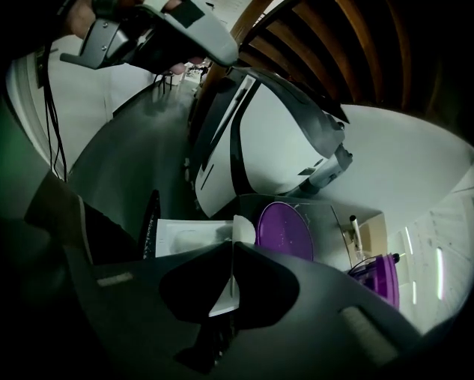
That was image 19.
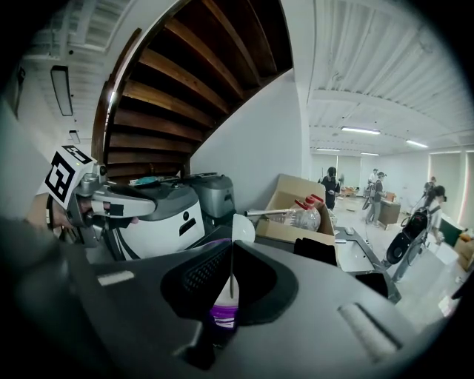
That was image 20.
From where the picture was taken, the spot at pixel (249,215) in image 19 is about 189 mm away.
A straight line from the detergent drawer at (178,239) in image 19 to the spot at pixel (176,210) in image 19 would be 868 mm long.
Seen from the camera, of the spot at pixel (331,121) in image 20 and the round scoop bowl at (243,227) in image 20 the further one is the spot at pixel (331,121) in image 20.
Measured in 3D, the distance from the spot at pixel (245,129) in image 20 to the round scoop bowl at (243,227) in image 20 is 1450 mm.
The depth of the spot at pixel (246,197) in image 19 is 207 mm.
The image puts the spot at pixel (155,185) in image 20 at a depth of 571 mm.
